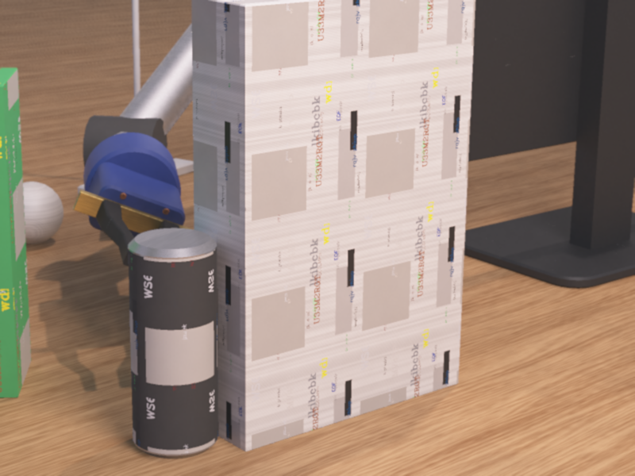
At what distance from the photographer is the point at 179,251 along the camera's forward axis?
823 mm

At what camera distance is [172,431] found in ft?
2.79

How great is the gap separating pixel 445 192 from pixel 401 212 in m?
0.04

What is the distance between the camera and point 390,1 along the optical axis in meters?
0.86

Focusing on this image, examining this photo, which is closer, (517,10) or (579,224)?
(517,10)

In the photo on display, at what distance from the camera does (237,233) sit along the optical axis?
83.8cm

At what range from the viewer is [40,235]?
1277 millimetres

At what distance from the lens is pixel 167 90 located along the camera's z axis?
3.976 ft

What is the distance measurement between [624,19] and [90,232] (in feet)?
1.74

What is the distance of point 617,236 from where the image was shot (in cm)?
128.9

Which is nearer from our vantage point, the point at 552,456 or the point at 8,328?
the point at 552,456

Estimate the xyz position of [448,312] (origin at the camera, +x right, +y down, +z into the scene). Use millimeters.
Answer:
(89, 51, 959)

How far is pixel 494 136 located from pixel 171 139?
2.089ft

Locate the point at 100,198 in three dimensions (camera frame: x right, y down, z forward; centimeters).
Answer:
(-15.9, -2.9, 102.8)

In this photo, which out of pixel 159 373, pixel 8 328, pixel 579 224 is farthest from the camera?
pixel 579 224

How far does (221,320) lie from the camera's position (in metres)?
0.87

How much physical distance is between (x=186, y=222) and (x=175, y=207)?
12.79 inches
